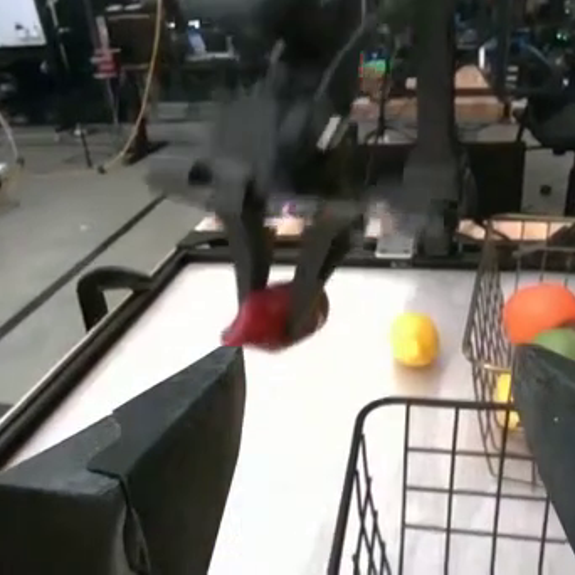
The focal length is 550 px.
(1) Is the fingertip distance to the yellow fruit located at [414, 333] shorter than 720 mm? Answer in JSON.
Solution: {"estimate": true}
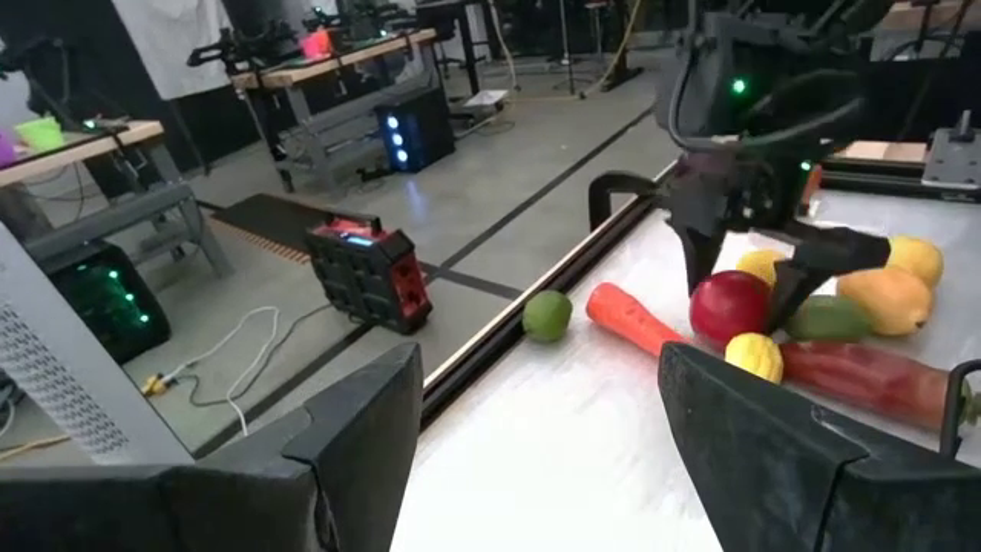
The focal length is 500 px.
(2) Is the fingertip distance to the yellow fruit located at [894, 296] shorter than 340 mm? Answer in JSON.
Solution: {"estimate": false}
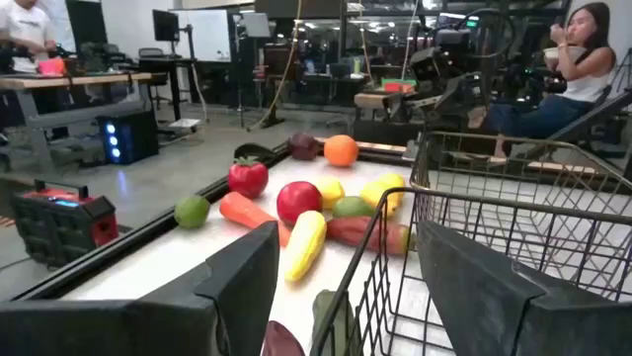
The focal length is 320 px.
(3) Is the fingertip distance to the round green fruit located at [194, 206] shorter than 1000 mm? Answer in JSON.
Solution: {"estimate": true}
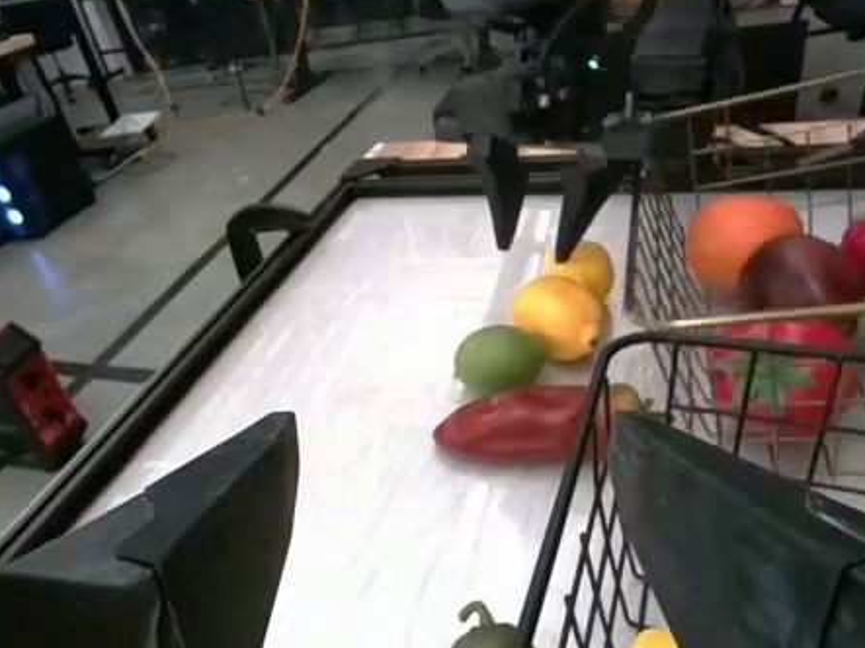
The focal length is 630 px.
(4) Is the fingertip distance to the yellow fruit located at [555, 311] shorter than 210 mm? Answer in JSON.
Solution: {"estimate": false}
